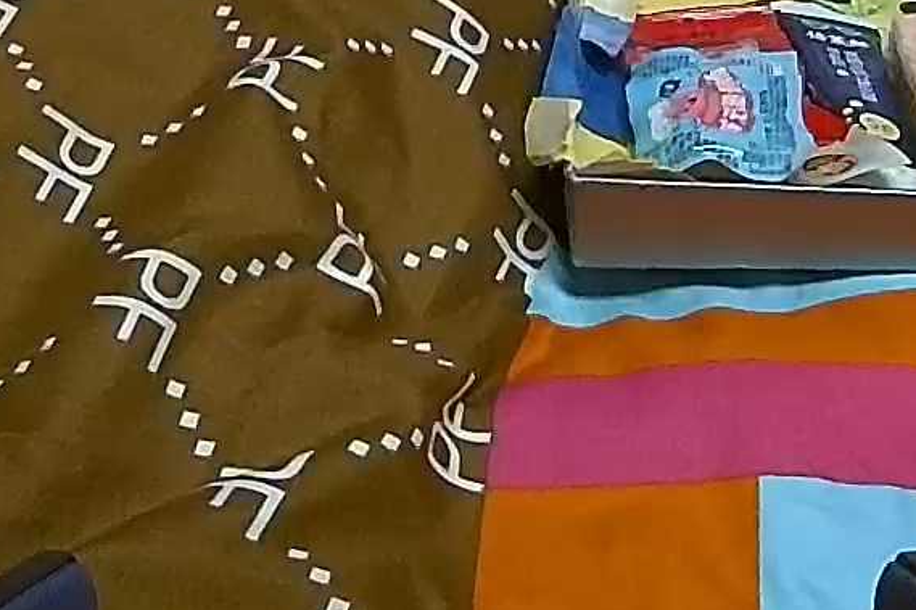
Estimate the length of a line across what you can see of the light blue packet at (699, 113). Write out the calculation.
True size ≈ 6.1 cm
Endpoints: (630, 113), (800, 113)
Size in the image = 800 - 630 = 170 px
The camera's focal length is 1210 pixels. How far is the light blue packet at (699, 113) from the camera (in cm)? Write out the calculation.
Distance = focal length * true size / size in the image = 1210 * 6.1 / 170 = 43.4 cm
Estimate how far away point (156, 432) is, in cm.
29.3
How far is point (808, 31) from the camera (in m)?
0.494
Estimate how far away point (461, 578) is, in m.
0.293
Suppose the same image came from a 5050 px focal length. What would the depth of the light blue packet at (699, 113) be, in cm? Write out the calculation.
Distance = focal length * true size / size in the image = 5050 * 6.1 / 170 = 181.2 cm
